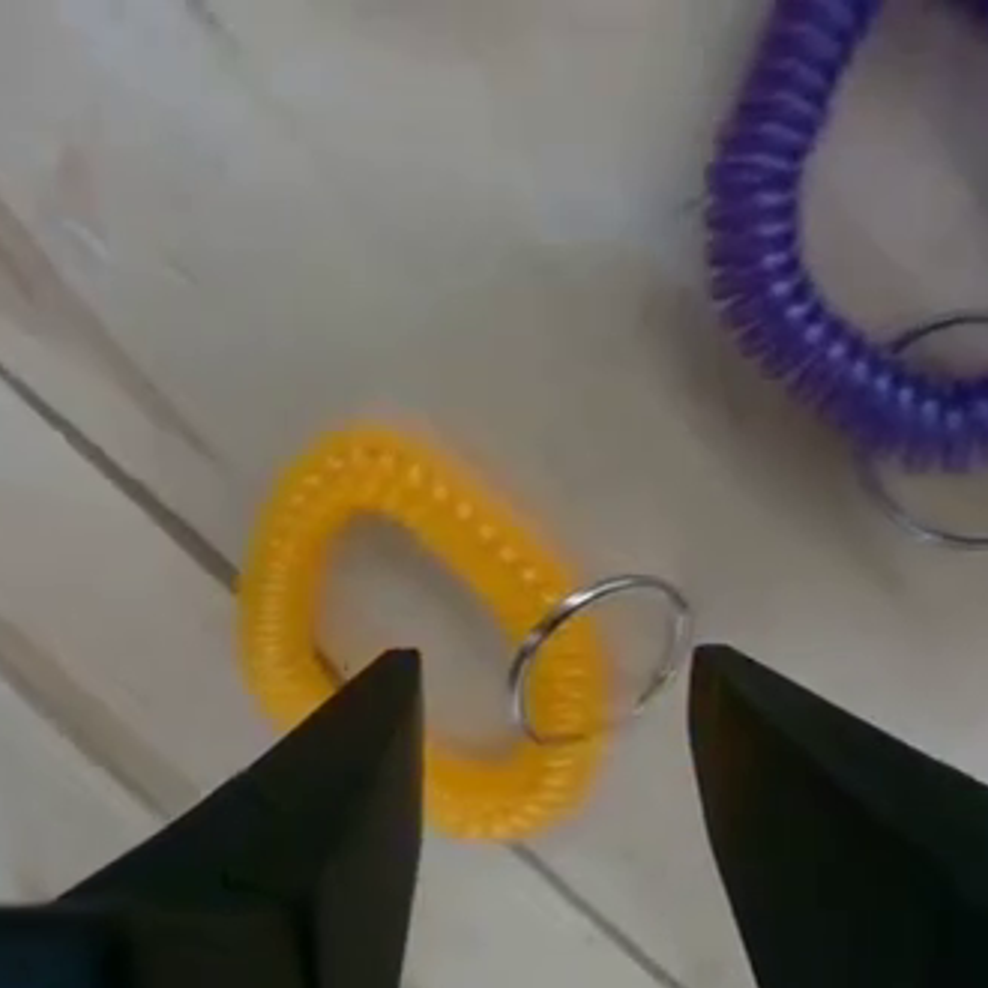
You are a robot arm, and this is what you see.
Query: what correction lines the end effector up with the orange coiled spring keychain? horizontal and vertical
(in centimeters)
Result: Left by 2.4 cm / up by 2.1 cm.
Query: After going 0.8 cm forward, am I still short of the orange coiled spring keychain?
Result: Yep.
